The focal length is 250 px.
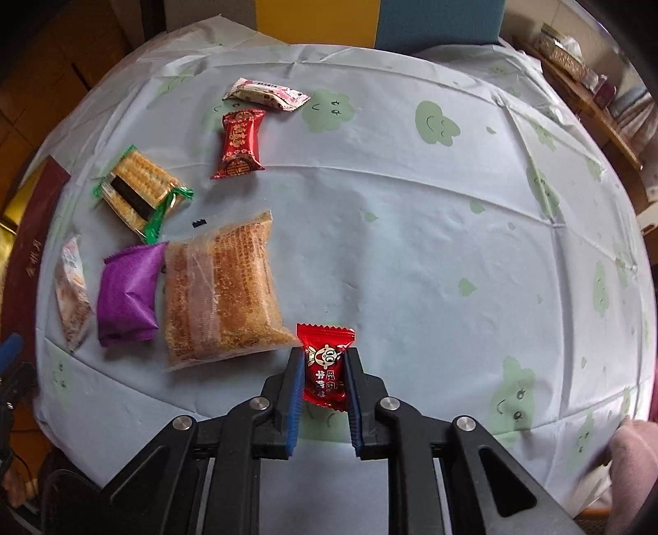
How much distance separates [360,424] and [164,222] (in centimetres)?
17.3

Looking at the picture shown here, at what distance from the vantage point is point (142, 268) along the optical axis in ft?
0.39

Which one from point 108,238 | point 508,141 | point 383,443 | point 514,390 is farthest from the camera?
point 508,141

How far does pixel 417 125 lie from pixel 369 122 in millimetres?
44

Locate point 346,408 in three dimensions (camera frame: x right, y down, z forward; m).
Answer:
(0.011, 0.055, 0.106)

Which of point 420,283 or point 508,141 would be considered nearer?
point 420,283

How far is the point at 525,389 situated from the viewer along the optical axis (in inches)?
4.70

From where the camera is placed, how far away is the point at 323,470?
0.366 feet

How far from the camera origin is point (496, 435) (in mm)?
113

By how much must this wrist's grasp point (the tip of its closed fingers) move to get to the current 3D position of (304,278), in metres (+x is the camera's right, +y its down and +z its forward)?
(-0.011, -0.042, 0.012)

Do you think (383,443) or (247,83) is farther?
(247,83)

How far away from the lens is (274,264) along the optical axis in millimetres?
143

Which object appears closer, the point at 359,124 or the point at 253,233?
the point at 253,233

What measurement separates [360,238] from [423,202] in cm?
5.4

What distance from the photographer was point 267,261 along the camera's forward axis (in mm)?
132

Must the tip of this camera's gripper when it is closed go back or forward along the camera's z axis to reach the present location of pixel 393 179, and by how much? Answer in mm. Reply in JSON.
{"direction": "forward", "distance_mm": 30}

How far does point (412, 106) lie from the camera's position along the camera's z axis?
0.18 metres

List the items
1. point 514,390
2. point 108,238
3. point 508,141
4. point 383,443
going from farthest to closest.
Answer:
1. point 508,141
2. point 108,238
3. point 514,390
4. point 383,443

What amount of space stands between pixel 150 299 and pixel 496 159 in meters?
0.29

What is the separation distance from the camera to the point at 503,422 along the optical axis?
0.12 meters

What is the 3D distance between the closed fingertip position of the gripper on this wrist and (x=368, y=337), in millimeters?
25

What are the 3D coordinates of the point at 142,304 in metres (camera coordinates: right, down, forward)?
(-0.100, 0.010, 0.115)

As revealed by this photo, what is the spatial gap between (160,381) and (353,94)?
275 mm

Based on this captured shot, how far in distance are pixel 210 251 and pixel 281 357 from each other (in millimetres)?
68

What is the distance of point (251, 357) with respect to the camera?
128 millimetres

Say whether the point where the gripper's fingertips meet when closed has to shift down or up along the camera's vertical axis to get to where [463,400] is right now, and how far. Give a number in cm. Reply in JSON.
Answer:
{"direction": "down", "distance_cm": 2.9}

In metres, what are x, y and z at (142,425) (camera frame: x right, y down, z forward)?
(-0.116, 0.089, 0.114)
